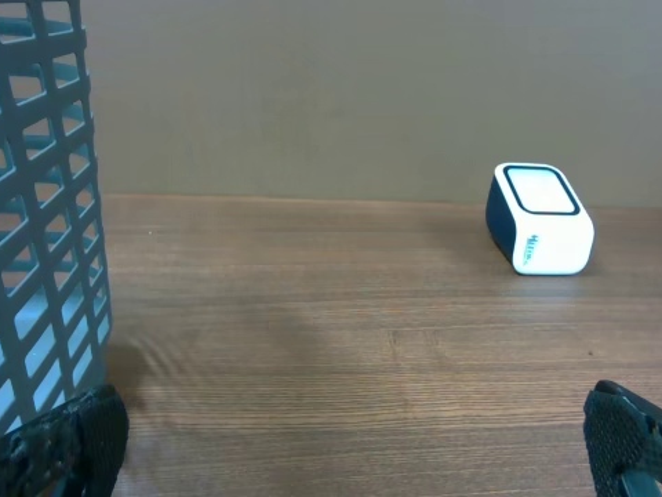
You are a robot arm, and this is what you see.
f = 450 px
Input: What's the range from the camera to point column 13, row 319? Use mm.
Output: 194 millimetres
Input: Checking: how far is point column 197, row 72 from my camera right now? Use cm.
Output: 54.6 centimetres
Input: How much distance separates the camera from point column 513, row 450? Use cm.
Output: 28.7 centimetres
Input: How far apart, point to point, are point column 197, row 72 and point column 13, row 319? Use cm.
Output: 42.7 centimetres
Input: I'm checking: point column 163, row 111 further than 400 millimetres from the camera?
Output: Yes
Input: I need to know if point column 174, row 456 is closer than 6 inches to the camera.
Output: No
